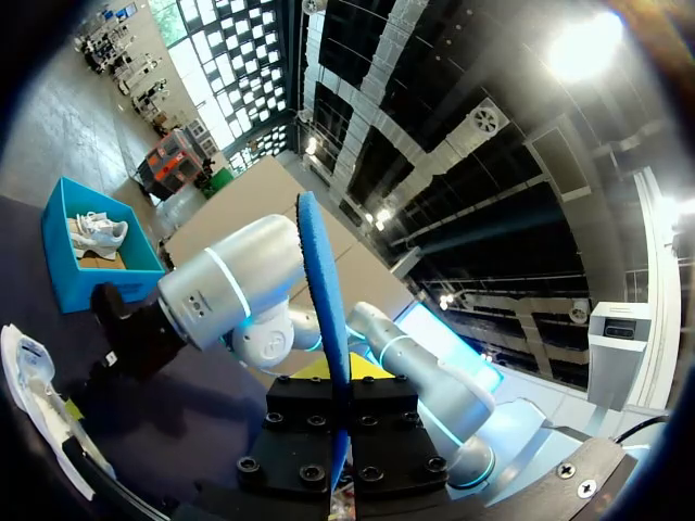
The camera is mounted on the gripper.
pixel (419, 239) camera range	22.3 feet
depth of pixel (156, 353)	0.5 feet
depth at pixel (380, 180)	20.8 feet
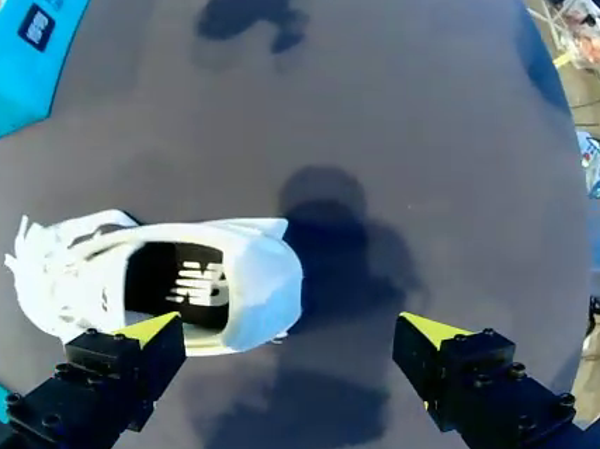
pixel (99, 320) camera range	0.5 feet
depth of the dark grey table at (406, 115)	0.8 feet
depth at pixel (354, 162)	0.8 feet
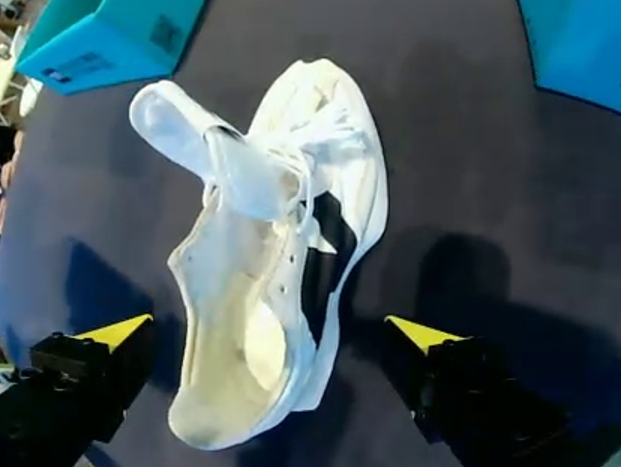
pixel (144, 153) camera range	1.1 feet
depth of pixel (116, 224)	1.1 feet
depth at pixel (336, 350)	0.8 feet
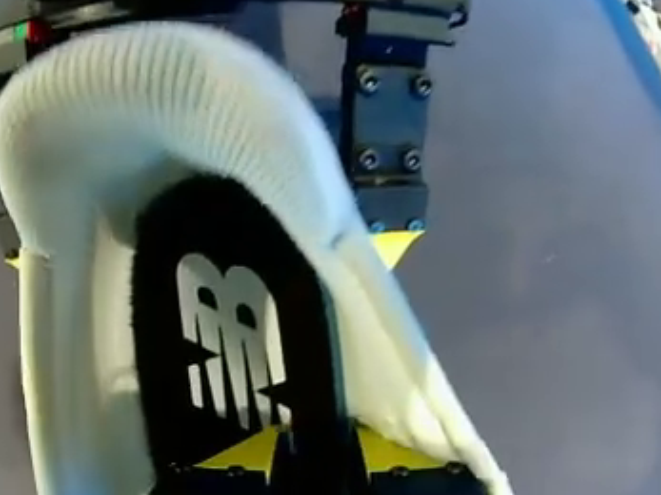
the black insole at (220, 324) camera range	0.4 feet
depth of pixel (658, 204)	0.7 feet
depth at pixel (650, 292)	0.7 feet
